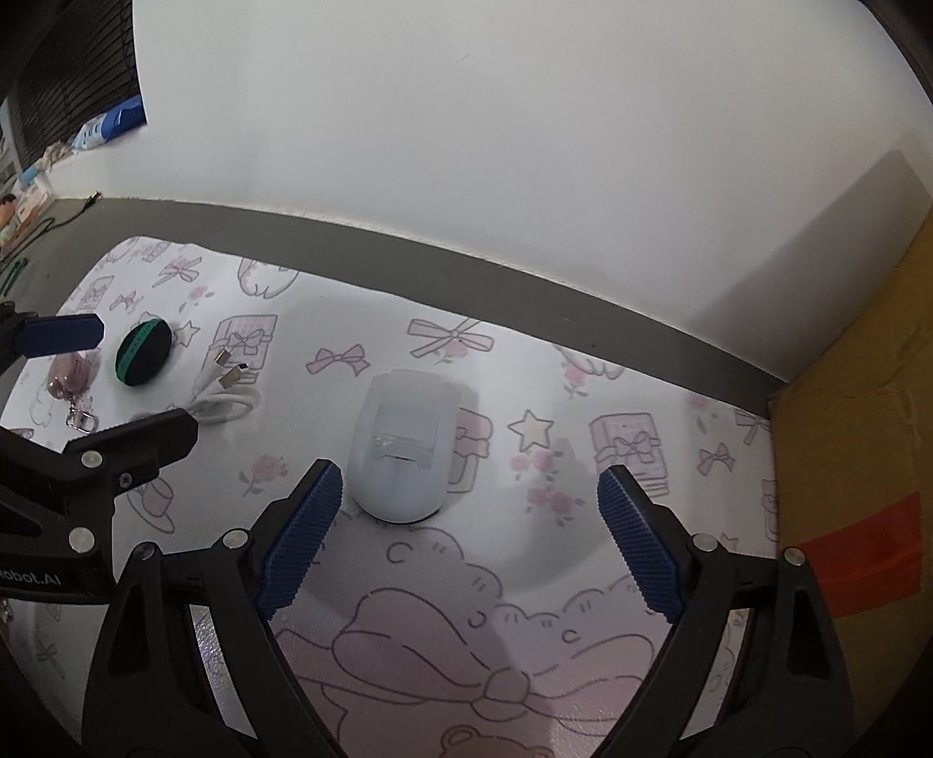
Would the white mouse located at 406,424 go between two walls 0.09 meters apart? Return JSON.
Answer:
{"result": true}
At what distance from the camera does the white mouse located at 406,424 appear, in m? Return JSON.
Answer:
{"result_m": 0.128}
